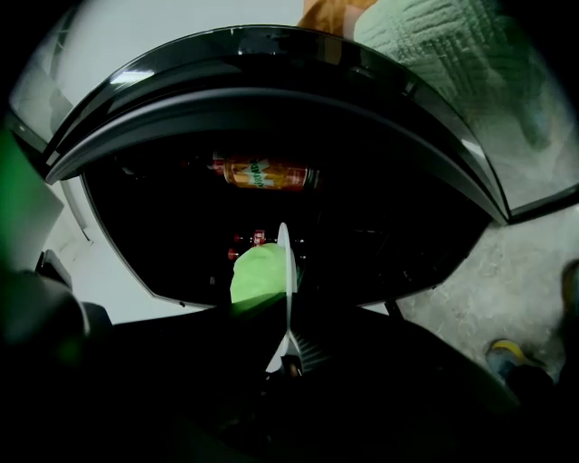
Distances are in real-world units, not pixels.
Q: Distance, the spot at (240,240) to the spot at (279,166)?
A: approximately 26.7 cm
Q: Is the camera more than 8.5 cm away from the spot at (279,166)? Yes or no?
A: yes
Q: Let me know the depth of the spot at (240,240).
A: approximately 36.7 cm
